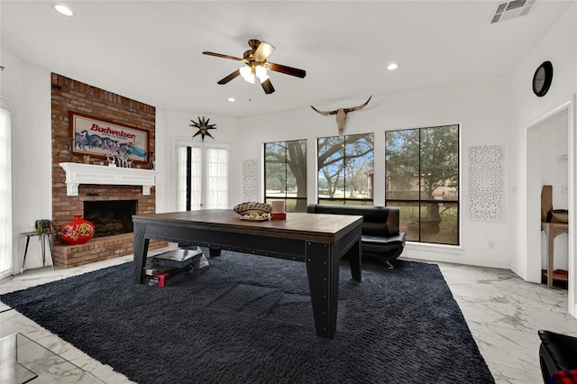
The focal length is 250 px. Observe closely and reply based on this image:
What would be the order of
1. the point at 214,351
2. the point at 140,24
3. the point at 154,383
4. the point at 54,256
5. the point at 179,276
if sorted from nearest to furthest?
1. the point at 154,383
2. the point at 214,351
3. the point at 140,24
4. the point at 179,276
5. the point at 54,256

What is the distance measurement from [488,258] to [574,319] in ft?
5.08

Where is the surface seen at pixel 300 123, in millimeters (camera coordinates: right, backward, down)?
(239, -4984, -1355)

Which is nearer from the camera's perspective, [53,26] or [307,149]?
[53,26]

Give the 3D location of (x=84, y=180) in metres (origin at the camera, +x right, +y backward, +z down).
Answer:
(-3.00, -3.73, -0.17)

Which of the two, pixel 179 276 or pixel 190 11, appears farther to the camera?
pixel 179 276

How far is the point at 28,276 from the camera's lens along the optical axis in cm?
306

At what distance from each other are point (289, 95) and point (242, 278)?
3.02m

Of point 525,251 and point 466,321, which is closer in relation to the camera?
point 466,321

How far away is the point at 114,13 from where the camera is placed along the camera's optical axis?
2.30m

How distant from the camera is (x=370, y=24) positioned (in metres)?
2.42

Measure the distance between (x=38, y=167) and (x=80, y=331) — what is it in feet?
8.92

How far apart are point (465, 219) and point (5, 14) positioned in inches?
227

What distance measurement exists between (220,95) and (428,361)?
4.34m

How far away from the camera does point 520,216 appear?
320 cm

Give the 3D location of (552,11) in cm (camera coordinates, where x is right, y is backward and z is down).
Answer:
(232, -224, -159)

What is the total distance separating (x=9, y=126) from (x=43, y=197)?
948 mm

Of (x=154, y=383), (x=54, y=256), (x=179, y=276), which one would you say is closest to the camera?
(x=154, y=383)

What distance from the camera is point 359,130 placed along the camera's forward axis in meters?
4.44

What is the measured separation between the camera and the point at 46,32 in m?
2.60

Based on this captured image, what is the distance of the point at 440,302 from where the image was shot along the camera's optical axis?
2.38 metres

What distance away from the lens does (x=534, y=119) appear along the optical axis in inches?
112

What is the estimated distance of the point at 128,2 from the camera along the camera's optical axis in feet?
7.06
